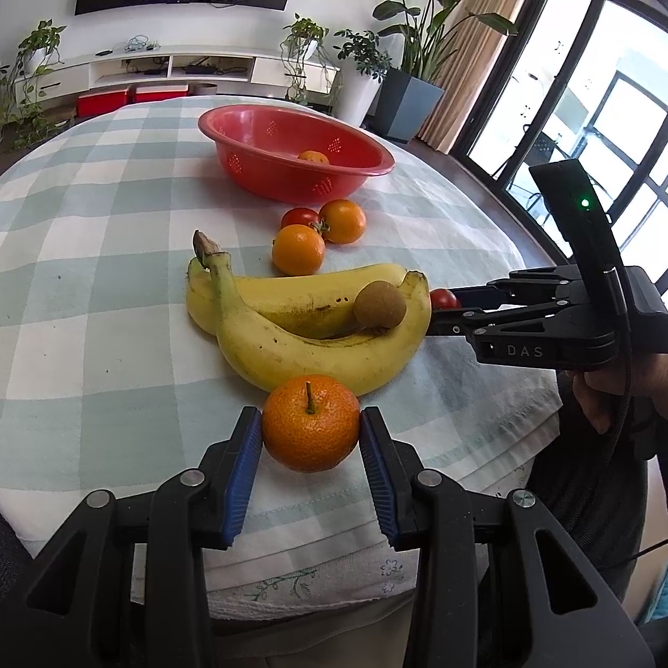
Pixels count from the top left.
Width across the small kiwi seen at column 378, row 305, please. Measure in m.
0.029 m
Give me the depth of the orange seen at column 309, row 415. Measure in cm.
11.3 cm
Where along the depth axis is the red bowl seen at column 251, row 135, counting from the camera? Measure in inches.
12.7 in
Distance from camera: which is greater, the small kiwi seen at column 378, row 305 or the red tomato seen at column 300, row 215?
The red tomato
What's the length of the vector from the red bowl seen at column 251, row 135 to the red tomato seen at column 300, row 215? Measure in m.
0.175 m
